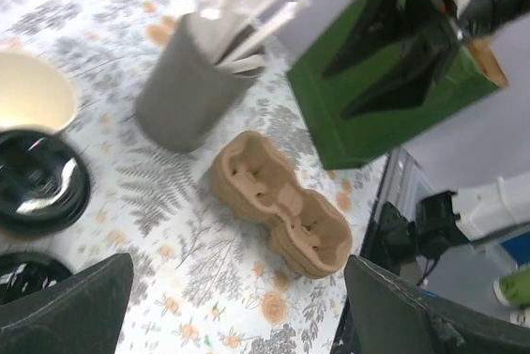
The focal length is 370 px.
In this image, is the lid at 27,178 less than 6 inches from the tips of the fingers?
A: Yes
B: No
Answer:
B: No
